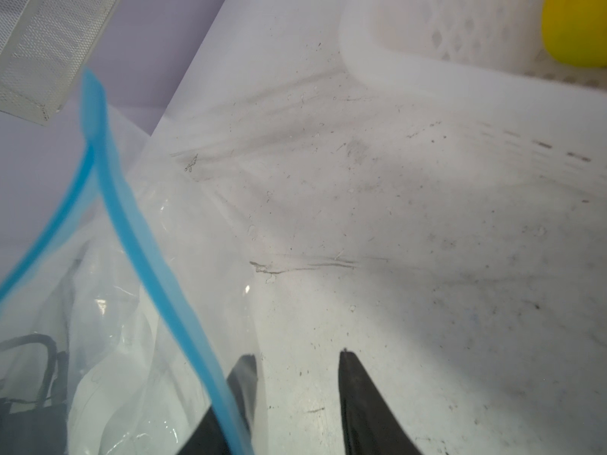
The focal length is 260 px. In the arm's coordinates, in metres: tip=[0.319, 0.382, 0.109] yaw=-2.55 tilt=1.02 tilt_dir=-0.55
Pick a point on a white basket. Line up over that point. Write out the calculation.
White basket: at (573, 122)
Spot straight below the gripper: (370, 355)
Gap right in the picture: about 0.089 m
Gap up in the picture: about 0.050 m
Picture right, in the arm's axes = (cos(yaw), sin(yaw)) = (cos(-2.55), sin(-2.55)) = (-0.830, -0.558)
Picture up, in the arm's axes = (-sin(yaw), cos(yaw)) = (0.558, -0.830)
Move = gap right * picture right + gap up * picture up = 0.089 * (-0.830, -0.558) + 0.050 * (0.558, -0.830) = (-0.046, -0.091) m
Target = tip + move = (0.319, 0.382) + (-0.046, -0.091) = (0.273, 0.291) m
Distance to move = sqrt((-0.046)^2 + (-0.091)^2) = 0.102 m
Lined up already (within 0.02 m)? 0.102 >= 0.02, so no
